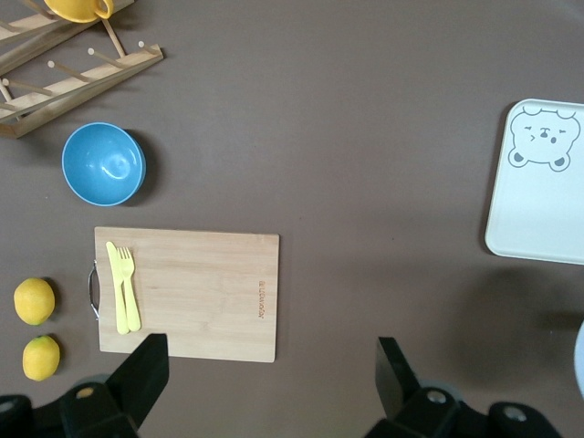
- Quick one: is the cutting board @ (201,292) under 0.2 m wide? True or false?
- false
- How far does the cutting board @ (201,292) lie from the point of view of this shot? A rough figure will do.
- Estimated at 64 cm.
